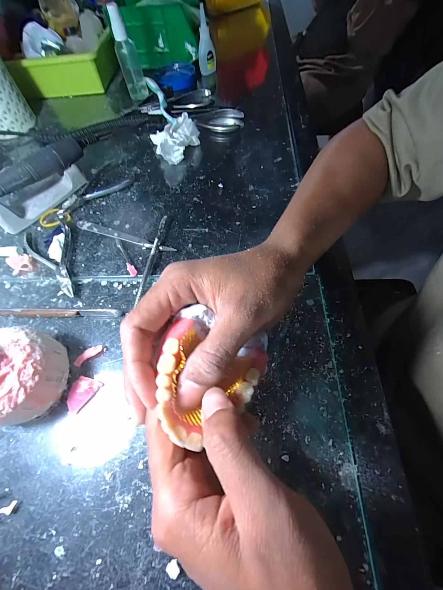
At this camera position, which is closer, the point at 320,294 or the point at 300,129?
the point at 320,294

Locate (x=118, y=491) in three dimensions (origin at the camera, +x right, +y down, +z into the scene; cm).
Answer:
(-7.6, 14.4, 18.1)

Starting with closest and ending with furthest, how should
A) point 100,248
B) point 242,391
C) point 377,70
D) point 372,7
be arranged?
1. point 242,391
2. point 100,248
3. point 372,7
4. point 377,70

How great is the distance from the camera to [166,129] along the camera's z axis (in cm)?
35.0

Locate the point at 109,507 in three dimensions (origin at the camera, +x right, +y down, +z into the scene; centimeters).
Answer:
(-8.0, 15.2, 17.7)

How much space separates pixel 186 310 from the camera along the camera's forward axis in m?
0.149

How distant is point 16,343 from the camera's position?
19.1 centimetres

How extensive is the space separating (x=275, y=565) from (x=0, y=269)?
368mm

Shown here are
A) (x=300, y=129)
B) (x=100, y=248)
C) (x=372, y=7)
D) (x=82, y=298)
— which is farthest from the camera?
(x=372, y=7)

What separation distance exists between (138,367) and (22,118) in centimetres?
53.7

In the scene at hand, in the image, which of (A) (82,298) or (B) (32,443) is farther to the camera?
(A) (82,298)

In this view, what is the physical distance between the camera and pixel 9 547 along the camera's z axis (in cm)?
17.1

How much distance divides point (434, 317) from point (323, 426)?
14.9 centimetres

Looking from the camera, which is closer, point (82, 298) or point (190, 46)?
point (82, 298)

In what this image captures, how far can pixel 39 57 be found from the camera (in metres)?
0.429

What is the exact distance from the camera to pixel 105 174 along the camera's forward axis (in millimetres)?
357

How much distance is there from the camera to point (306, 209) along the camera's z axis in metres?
0.196

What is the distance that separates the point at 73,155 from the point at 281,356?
368 mm

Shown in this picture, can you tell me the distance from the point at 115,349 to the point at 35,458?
0.322ft

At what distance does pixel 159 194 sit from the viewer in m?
0.332

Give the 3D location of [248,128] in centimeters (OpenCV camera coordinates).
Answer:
(4.2, -25.8, 38.3)

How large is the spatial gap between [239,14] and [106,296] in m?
0.860

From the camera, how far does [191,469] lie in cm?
11.8
